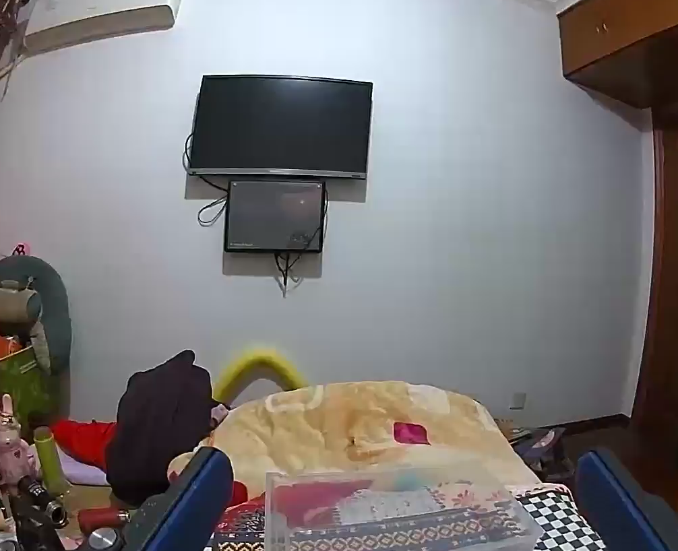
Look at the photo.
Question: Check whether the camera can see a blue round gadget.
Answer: nope

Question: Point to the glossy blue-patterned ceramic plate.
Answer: no glossy blue-patterned ceramic plate visible

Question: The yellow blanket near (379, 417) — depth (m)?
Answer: 0.95 meters

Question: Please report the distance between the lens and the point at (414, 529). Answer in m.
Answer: 0.41 meters

